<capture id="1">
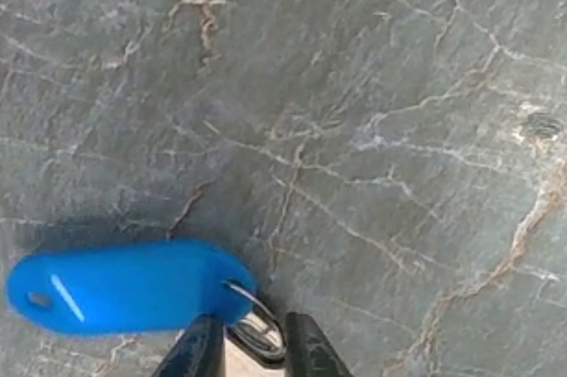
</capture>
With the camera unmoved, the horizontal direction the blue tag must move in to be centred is right.
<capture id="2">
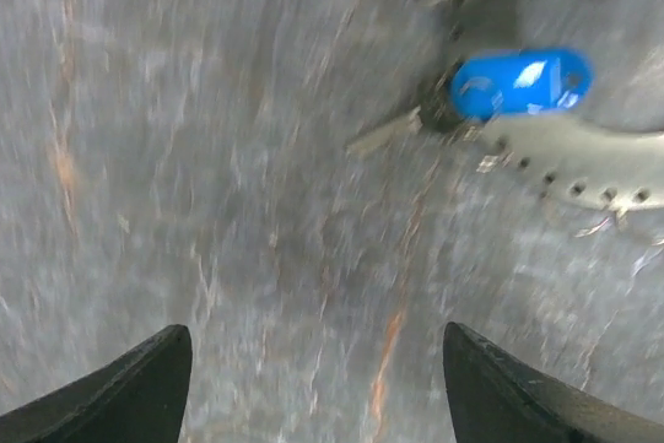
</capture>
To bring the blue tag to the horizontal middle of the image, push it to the left.
